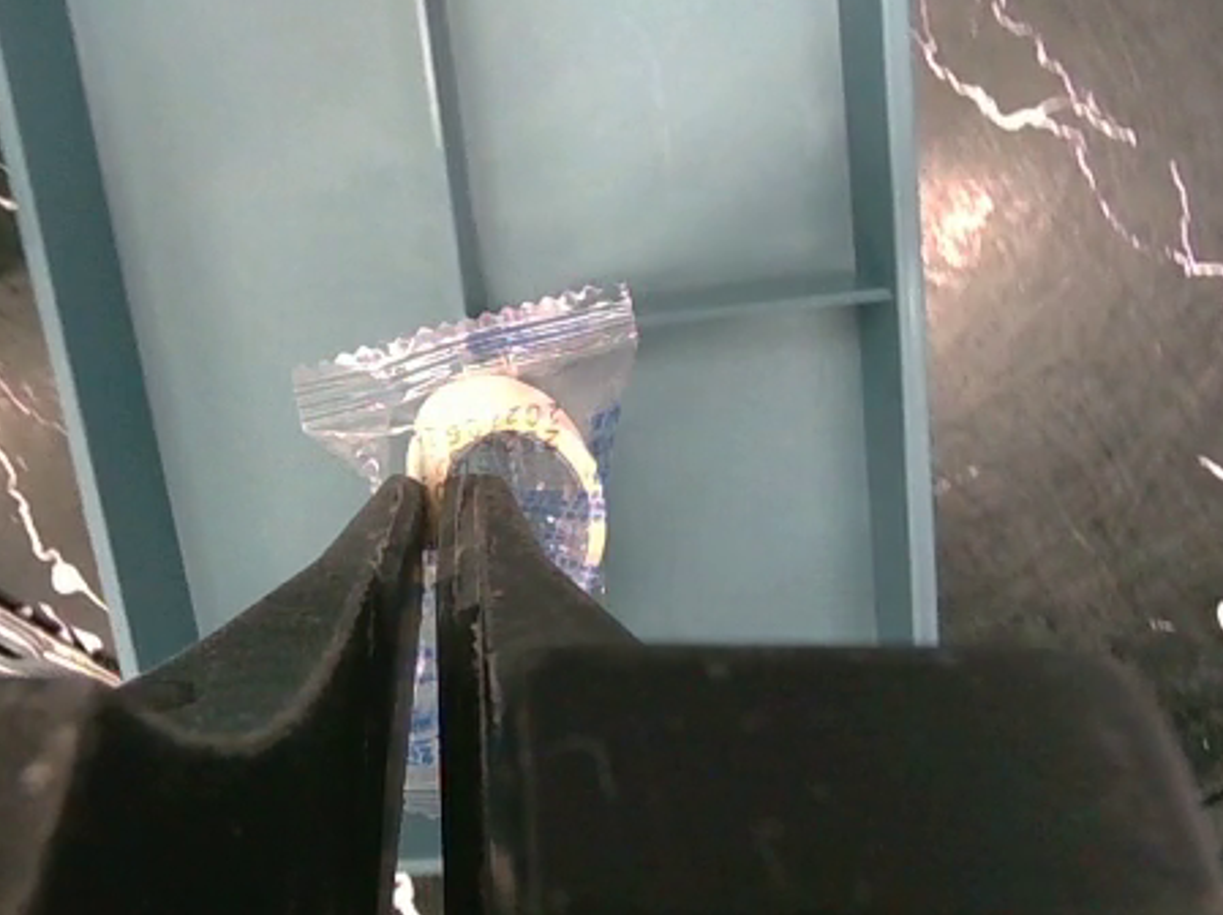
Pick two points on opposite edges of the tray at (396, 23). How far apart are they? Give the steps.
Physical size ≈ 15.5 cm
Opposite edges: (23, 203), (913, 163)
Size in the image = √((913 - 23)² + (203 - 163)²) = 891 px
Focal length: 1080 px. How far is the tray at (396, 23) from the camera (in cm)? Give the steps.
Distance = focal length · physical size / size in the image = 1080 · 15.5 / 891 = 18.8 cm
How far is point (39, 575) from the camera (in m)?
0.24
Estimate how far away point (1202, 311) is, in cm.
20.2
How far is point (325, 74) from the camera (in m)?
0.21
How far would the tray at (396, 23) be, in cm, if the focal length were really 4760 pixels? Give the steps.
Distance = focal length · physical size / size in the image = 4760 · 15.5 / 891 = 82.8 cm
